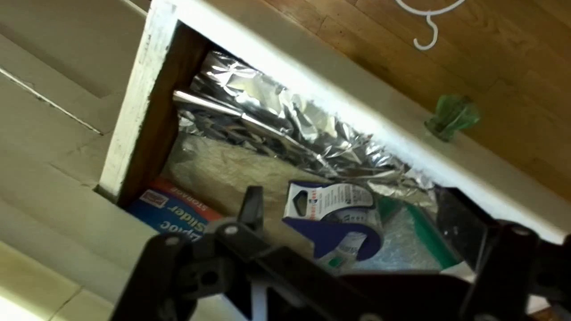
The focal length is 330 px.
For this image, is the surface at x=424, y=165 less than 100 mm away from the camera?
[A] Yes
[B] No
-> [B] No
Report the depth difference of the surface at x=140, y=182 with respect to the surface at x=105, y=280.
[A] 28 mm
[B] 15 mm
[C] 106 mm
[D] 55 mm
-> [C] 106 mm
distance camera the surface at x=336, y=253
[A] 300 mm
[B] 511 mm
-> [A] 300 mm
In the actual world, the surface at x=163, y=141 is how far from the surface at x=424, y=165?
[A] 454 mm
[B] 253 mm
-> [B] 253 mm
